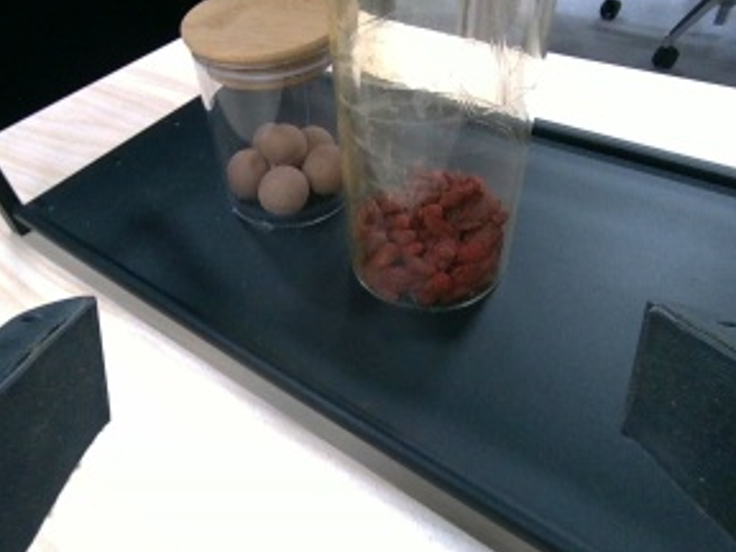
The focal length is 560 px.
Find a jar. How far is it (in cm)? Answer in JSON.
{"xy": [438, 34], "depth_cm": 14.4}
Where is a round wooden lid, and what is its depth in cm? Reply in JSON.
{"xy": [256, 26], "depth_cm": 21.5}
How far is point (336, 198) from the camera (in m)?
0.261
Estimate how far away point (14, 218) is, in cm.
28.6
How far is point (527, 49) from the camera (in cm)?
15.3
